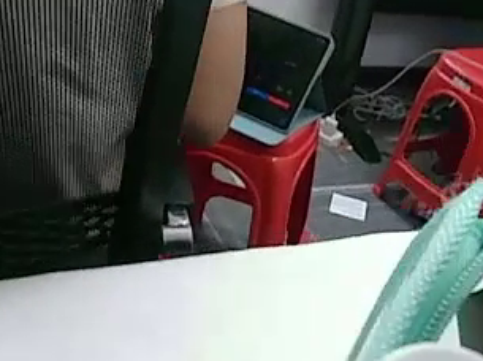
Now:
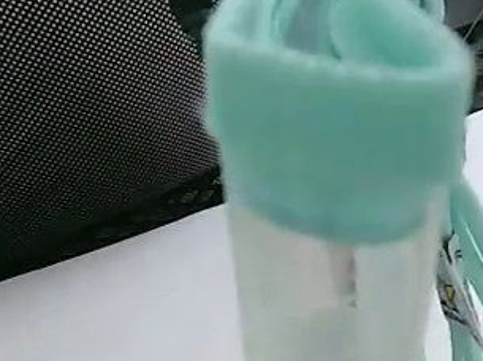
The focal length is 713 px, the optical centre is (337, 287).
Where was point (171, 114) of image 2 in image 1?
[65, 140]
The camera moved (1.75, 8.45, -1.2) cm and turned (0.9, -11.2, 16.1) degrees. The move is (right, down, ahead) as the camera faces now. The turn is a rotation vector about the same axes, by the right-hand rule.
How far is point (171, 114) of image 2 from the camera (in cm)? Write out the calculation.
In image 1: (65, 140)
Lens distortion: small
With the camera's turn undone = (65, 140) rotated by (-0.9, 11.2, -16.1) degrees = (188, 217)
Shift in y = 217 - 114 = 103 px
Pixels from centre = 217 - 287 = -70 px
Depth = (focal length · move down - pixels from centre · move ahead) / shift = (713 · 8.45 - (-70) · (-1.2)) / 103 = (6024.85 - 84) / 103 = 5940.85 / 103 = 57.7 cm
